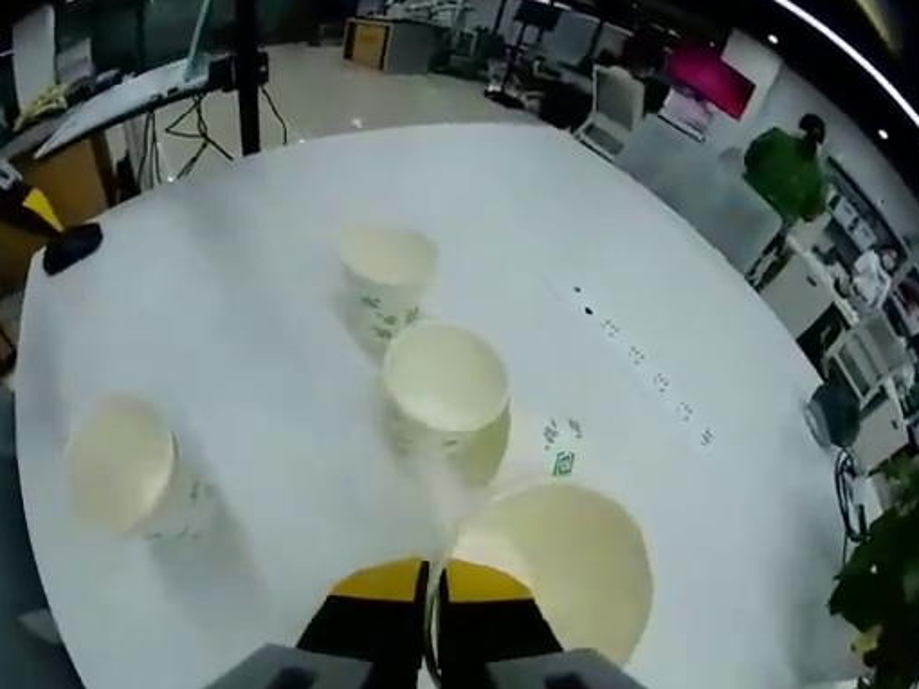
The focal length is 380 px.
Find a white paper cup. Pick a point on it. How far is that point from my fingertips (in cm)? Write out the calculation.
Where the fingertips would meet: at (461, 527), depth ≈ 12.8 cm
White paper cup: at (445, 379), depth ≈ 21.0 cm
Forward = object depth − fingertip depth = 21.0 − 12.8 = 8.2 cm
Right of the fingertips ≈ -0.2 cm
Down from the fingertips ≈ -5.2 cm
Total distance = √(forward² + right² + down²) = √(8.2² + (-0.2)² + (-5.2)²) = 9.7 cm
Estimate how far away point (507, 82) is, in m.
3.319
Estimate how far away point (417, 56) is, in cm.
327.5
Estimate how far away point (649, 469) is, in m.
0.301
